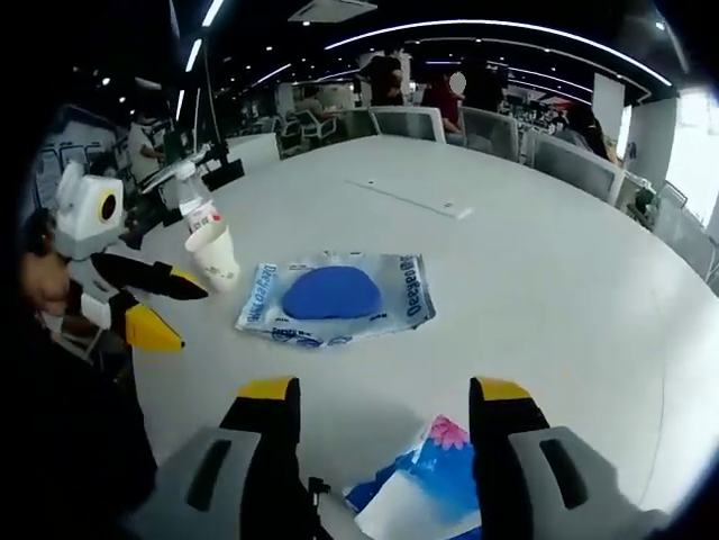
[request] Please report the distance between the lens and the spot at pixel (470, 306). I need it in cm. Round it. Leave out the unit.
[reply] 27
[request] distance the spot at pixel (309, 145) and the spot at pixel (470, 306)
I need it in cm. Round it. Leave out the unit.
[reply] 428
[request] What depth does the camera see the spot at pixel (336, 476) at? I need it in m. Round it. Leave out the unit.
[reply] 0.14
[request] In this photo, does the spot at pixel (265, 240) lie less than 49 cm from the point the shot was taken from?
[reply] yes
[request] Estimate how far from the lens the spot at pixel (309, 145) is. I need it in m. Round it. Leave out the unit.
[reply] 3.63
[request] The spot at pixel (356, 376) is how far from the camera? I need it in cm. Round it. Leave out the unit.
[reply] 21
